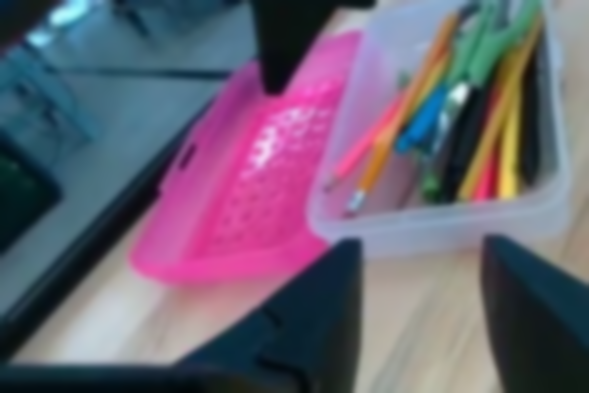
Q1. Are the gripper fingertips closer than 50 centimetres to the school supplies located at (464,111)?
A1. yes

